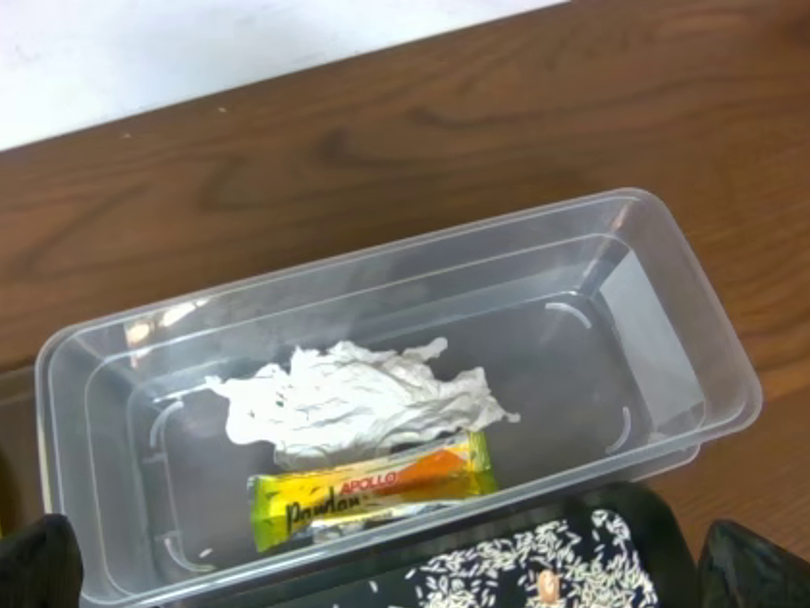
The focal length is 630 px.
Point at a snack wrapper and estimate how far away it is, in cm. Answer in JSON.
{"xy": [328, 500], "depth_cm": 34.0}
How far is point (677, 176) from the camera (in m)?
0.46
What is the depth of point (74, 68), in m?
0.42
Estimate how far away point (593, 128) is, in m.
0.47
